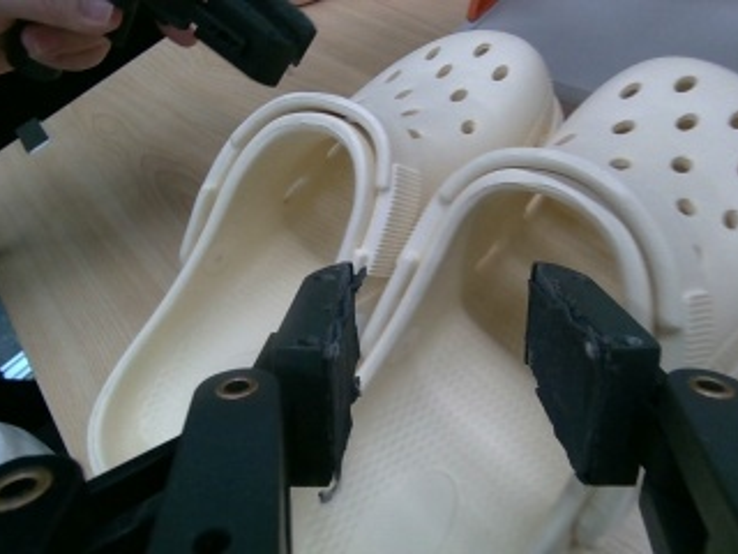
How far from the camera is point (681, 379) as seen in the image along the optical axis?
0.07 m

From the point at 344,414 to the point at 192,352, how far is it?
15.1cm

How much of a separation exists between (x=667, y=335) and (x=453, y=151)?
10.5 cm

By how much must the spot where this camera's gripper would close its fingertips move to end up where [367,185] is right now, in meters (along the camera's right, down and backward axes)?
(-0.017, -0.035, -0.048)

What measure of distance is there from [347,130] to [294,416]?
0.11 meters

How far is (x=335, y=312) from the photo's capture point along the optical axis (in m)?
0.09

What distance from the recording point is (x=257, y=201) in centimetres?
22.3

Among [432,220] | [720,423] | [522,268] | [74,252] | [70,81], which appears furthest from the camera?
[70,81]

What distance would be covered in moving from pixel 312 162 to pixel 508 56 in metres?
0.10

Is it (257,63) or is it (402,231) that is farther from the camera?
(257,63)

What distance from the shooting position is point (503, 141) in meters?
0.21

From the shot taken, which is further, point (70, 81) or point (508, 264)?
point (70, 81)

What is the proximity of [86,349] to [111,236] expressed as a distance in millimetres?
83

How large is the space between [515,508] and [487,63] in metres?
0.18

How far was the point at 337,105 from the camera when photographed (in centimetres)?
16.6

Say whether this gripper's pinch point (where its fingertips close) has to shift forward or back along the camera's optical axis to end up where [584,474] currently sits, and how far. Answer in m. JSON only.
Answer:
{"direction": "back", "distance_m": 0.034}

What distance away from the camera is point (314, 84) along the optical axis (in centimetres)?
36.5

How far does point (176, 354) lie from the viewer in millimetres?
216

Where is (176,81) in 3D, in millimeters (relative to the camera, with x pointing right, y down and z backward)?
(-158, -161, -424)

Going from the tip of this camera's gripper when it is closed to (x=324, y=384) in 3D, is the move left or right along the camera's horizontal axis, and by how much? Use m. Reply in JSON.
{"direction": "left", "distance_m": 0.023}

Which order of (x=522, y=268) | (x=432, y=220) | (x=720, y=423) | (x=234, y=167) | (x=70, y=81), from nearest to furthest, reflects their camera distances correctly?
1. (x=720, y=423)
2. (x=432, y=220)
3. (x=234, y=167)
4. (x=522, y=268)
5. (x=70, y=81)

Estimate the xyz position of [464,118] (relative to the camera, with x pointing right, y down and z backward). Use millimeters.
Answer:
(39, -65, -203)

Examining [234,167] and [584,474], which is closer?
[584,474]

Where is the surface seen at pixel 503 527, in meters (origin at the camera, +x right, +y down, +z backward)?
(0.047, 0.087, -0.170)

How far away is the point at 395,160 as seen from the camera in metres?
0.16

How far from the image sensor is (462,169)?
0.476 feet

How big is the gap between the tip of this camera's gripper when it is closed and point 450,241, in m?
0.05
